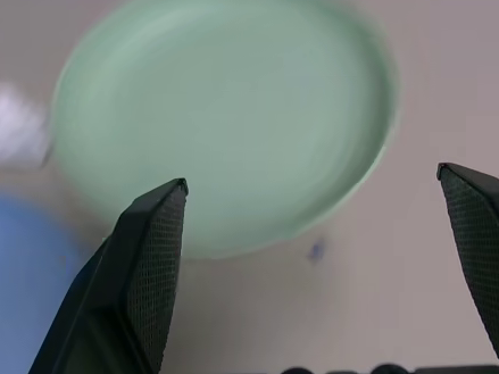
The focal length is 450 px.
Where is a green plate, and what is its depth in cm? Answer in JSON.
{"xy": [227, 108], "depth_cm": 26.3}
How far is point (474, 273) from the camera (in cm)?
10.3
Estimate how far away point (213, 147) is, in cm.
25.1
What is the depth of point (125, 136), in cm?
25.2
